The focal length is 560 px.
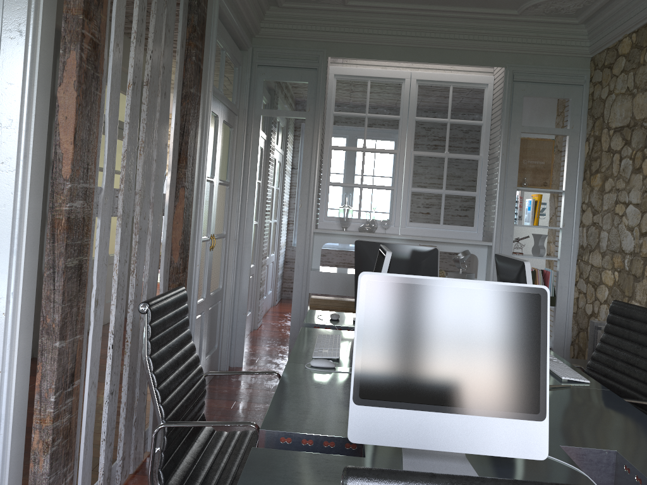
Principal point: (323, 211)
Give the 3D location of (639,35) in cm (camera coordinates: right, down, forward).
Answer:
(217, -121, 385)

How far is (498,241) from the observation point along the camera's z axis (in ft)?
15.1

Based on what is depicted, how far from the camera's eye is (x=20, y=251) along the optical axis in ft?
7.03

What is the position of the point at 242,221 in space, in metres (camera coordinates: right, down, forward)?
(-0.68, 0.08, 4.70)

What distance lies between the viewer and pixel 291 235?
848 cm

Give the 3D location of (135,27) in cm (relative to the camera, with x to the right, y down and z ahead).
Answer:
(-80, -78, 239)

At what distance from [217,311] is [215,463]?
8.07ft

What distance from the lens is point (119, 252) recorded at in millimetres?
2385

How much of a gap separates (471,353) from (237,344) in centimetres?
358

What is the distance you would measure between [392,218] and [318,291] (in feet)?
3.10

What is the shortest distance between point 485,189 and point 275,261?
356cm

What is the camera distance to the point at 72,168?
1839mm

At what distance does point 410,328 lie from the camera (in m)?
1.40

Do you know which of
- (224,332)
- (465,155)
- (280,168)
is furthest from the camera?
(280,168)

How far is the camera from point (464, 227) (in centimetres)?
497

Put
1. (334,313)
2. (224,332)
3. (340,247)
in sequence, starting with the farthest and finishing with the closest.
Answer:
(340,247) → (224,332) → (334,313)

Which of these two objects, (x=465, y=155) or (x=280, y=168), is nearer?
(x=465, y=155)

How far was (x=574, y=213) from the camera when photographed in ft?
15.1

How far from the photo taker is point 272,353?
5.21 metres

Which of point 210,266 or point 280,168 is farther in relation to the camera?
point 280,168

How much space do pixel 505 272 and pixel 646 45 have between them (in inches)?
87.6

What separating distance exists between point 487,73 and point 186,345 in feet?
12.7

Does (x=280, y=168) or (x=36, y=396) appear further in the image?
(x=280, y=168)
